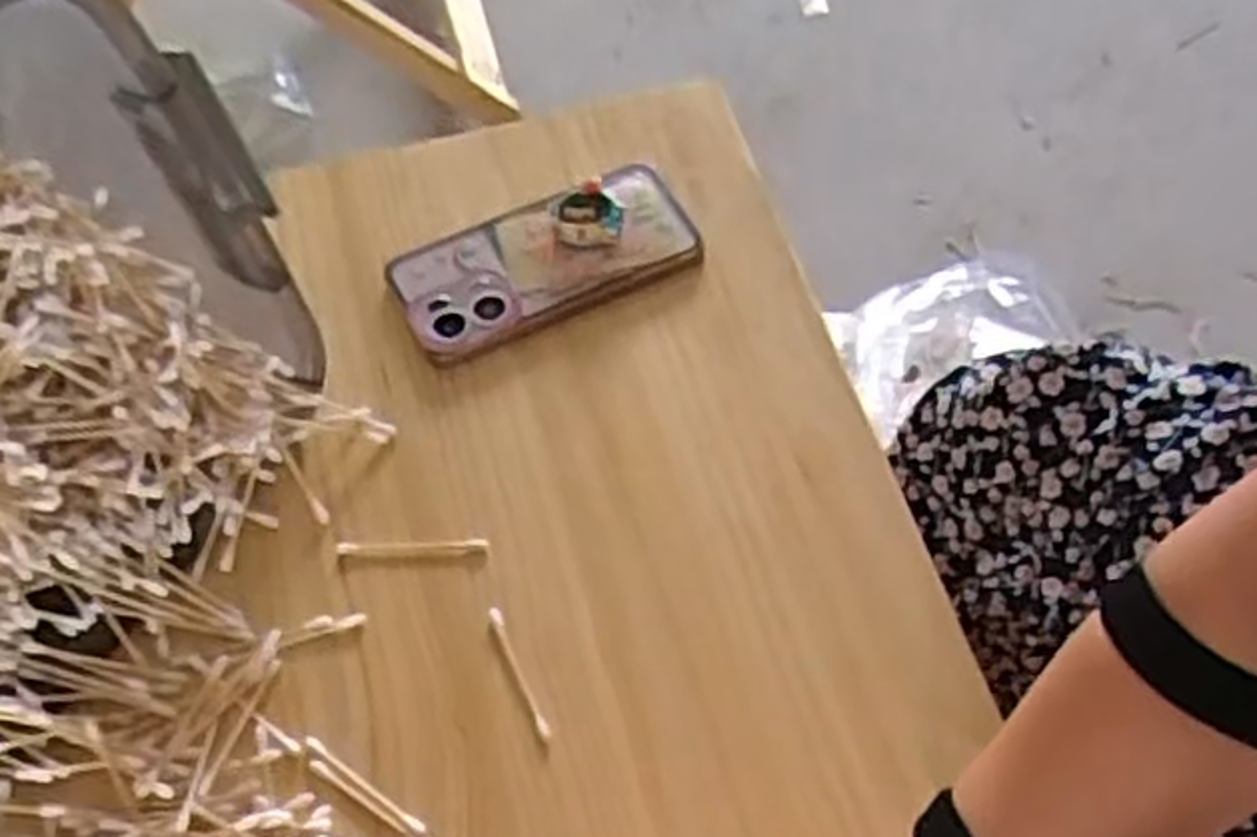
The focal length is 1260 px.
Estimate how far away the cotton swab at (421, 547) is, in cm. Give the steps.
Endpoints: (334, 550), (490, 548)
Actual span ~ 7.6 cm
Apparent span = sqrt((490 - 334)**2 + (550 - 548)**2) = 156 px
Depth = focal length * actual span / apparent span = 1260 * 7.6 / 156 = 61.4 cm
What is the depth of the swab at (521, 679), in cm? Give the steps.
Endpoints: (488, 609), (549, 750)
Actual span ~ 7.1 cm
Apparent span = sqrt((549 - 488)**2 + (750 - 609)**2) = 154 px
Depth = focal length * actual span / apparent span = 1260 * 7.1 / 154 = 58.1 cm
